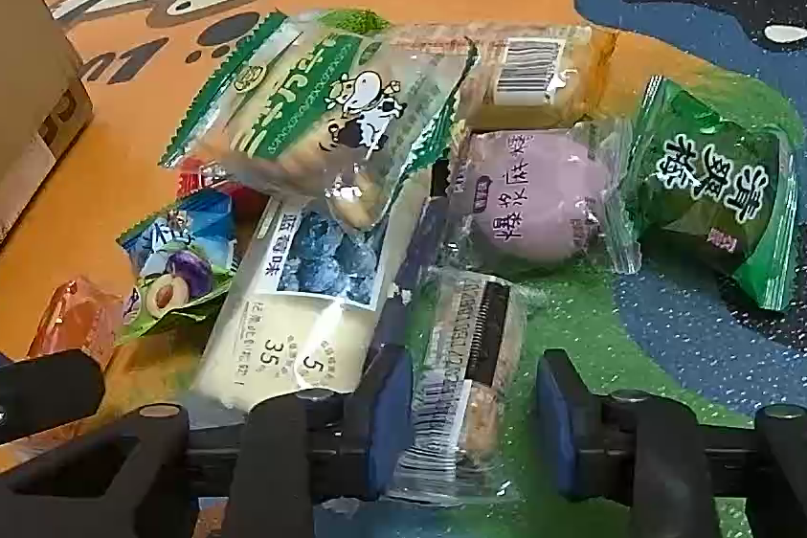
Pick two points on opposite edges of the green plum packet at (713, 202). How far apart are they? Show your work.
Actual span ≈ 3.6 cm
Edge pixels: (689, 255), (748, 127)
Span in the image = √((748 - 689)² + (255 - 127)²) = 141 px
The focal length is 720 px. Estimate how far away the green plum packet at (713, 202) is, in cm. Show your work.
Distance from the camera = focal length · actual span / span in the image = 720 · 3.6 / 141 = 18.4 cm
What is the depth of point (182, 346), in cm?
20.6
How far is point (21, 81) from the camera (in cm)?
27.4
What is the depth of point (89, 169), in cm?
29.8
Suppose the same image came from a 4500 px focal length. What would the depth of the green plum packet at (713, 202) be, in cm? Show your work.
Distance from the camera = focal length · actual span / span in the image = 4500 · 3.6 / 141 = 114.9 cm
